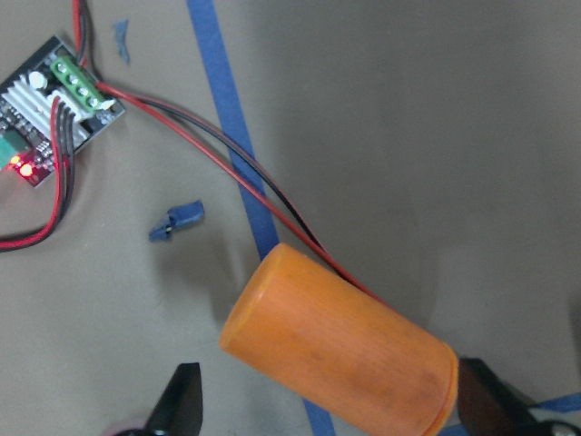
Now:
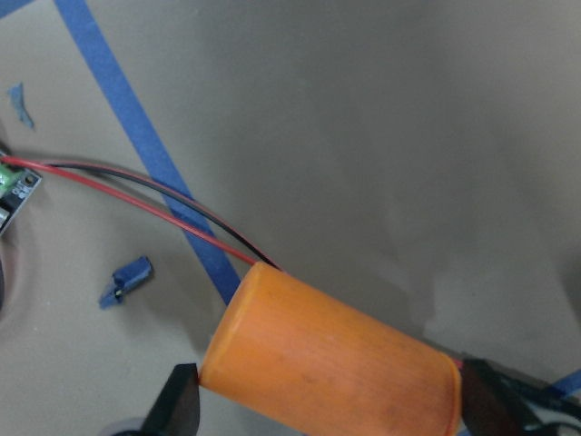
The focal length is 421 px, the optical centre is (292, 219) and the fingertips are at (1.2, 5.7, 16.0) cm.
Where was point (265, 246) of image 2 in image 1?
[309, 217]
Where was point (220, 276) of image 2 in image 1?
[262, 235]
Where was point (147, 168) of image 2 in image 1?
[221, 122]
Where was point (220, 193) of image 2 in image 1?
[280, 160]
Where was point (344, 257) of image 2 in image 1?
[378, 243]
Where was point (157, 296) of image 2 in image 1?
[202, 242]
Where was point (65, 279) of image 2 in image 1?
[124, 206]
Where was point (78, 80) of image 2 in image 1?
[178, 28]
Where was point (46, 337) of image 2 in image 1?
[94, 255]
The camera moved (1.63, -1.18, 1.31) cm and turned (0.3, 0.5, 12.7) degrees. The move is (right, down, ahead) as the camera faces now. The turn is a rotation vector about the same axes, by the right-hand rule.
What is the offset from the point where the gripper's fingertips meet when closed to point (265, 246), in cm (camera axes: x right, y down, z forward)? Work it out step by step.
Match in image 1: (309, 217)
Lens distortion: small
Corrected for the turn = (309, 217) rotated by (-0.3, -0.5, -12.7) degrees = (305, 216)
Disparity in x = 305 − 265 = 40 px
Pixels from centre = 305 − 292 = 13 px
Depth = (focal length × move right − pixels from centre × move ahead) / disparity = (421 × 1.63 − 13 × 1.31) / 40 = (686.23 − 17.03) / 40 = 669.2 / 40 = 16.7 cm
Right of the camera = (x − centre x) × depth / focal length = (265 − 292) × 16.7 / 421 = -1.1 cm
Down from the camera = (y − centre y) × depth / focal length = (246 − 219) × 16.7 / 421 = 1.1 cm
Offset = (right, down, depth) − fingertips = (-1.1, 1.1, 16.7) − (1.2, 5.7, 16.0) = (-2.3, -4.6, 0.7) cm
Would closing now pinch that exact spot? no
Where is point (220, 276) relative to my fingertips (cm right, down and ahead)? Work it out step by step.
Match in image 1: (262, 235)
Lens distortion: small
Corrected for the turn = (262, 235) rotated by (-0.3, -0.5, -12.7) degrees = (263, 244)
Disparity in x = 263 − 220 = 43 px
Pixels from centre = 263 − 292 = -29 px
Depth = (focal length × move right − pixels from centre × move ahead) / disparity = (421 × 1.63 − (-29) × 1.31) / 43 = (686.23 − (-37.99)) / 43 = 724.22 / 43 = 16.8 cm
Right of the camera = (x − centre x) × depth / focal length = (220 − 292) × 16.8 / 421 = -2.9 cm
Down from the camera = (y − centre y) × depth / focal length = (276 − 219) × 16.8 / 421 = 2.3 cm
Offset = (right, down, depth) − fingertips = (-2.9, 2.3, 16.8) − (1.2, 5.7, 16.0) = (-4.1, -3.4, 0.8) cm
Would closing now pinch that exact spot? no
